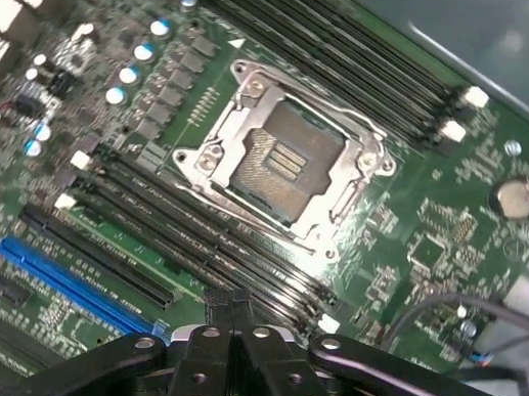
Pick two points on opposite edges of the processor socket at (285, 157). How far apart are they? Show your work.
True size ≈ 7.6 cm
Edges: (250, 223), (318, 96)
Size in the image = √((318 - 250)² + (223 - 96)²) = 144 px
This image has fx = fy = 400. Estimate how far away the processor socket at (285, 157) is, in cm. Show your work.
Distance from the camera = focal length × true size / size in the image = 400 × 7.6 / 144 = 21.1 cm
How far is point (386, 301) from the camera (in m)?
0.218
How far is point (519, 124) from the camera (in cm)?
21.9
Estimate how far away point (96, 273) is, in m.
0.215
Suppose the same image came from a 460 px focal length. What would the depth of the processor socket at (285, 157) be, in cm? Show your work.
Distance from the camera = focal length × true size / size in the image = 460 × 7.6 / 144 = 24.3 cm
